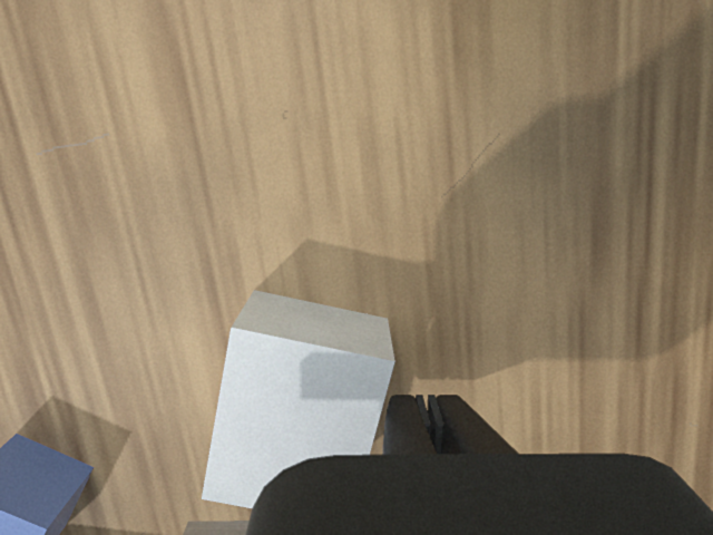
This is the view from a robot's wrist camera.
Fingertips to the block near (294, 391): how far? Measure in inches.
1.6 in
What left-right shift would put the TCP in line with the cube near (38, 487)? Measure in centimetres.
left by 11.4 cm
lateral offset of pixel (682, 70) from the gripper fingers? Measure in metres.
right by 0.067 m
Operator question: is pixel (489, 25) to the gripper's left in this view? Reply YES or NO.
NO
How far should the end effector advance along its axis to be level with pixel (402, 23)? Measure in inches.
0.6 in
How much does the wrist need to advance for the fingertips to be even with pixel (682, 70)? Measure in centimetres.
1.5 cm
